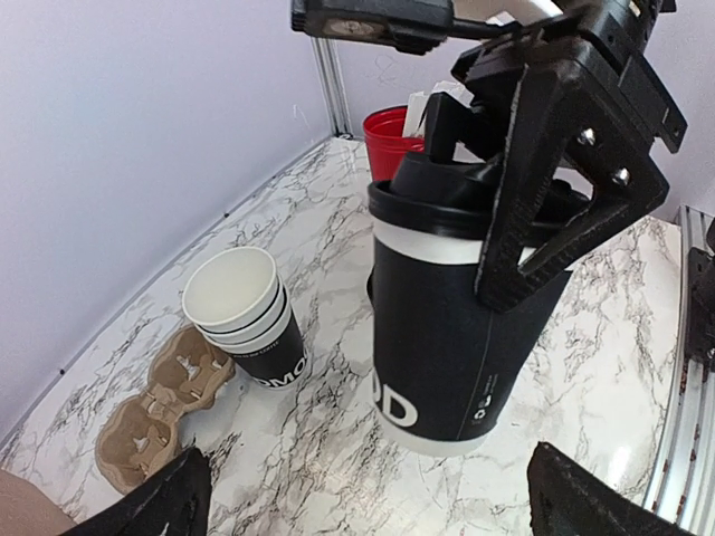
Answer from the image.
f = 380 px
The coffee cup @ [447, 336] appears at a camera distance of 12.9 cm.
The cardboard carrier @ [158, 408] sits 34.0 cm from the camera.
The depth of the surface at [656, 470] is 24.9 cm.
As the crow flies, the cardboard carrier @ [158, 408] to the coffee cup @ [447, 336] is 34.5 cm.
